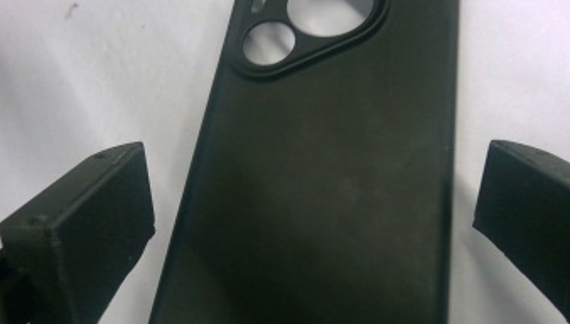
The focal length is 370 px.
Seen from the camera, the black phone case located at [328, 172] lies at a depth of 103mm.
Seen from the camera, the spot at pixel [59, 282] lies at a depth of 60mm.
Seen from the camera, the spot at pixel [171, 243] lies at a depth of 105mm.
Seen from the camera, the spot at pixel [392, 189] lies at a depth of 98mm.
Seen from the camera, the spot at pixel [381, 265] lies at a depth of 92mm.
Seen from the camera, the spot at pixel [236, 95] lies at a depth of 117mm.
